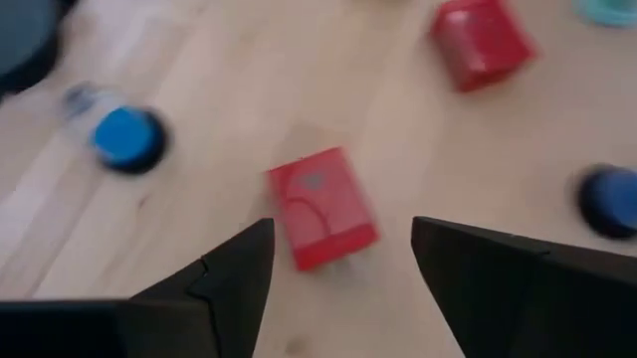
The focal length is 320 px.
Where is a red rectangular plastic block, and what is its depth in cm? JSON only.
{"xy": [328, 222], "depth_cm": 16.0}
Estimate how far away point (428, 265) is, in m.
0.09
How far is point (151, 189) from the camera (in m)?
0.20
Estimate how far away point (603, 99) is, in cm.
22.0
